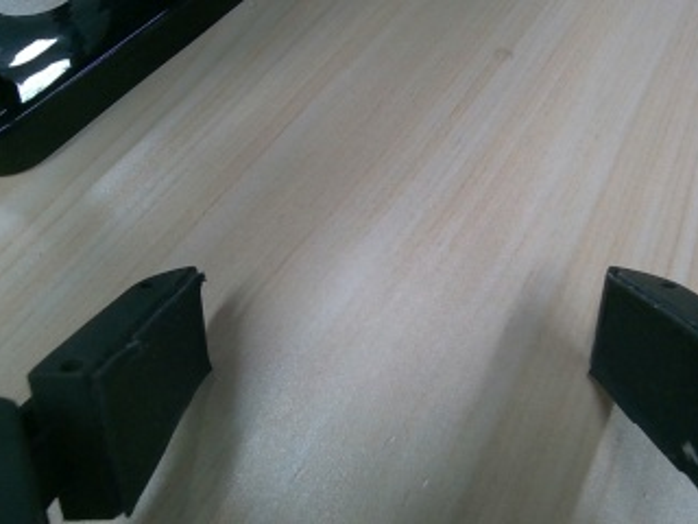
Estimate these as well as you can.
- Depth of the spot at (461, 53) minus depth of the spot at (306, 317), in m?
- Depth difference is 0.042 m.
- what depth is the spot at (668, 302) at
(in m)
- The depth is 0.072 m.
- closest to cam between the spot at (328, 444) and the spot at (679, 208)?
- That's the spot at (328, 444).
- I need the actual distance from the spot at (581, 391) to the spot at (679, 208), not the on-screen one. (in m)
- It comes to 0.059 m.
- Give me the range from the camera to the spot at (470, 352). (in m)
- About 0.103 m from the camera.
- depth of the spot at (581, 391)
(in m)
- The depth is 0.099 m.
